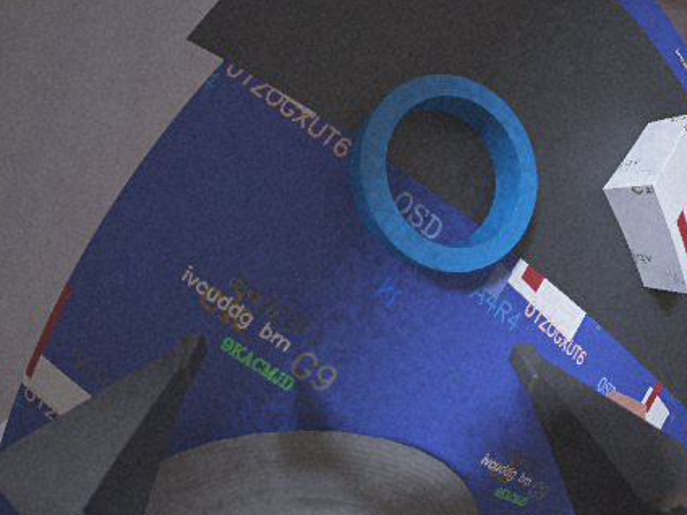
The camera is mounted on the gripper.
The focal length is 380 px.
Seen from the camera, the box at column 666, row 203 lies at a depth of 18.3 centimetres.
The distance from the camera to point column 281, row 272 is 18.5 centimetres.
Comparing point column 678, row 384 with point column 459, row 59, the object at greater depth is point column 678, row 384.
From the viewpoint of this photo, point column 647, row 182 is 18.5 centimetres away.
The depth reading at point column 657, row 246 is 20.5 centimetres.
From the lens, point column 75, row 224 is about 54.3 centimetres away.
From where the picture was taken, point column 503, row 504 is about 22.9 centimetres away.
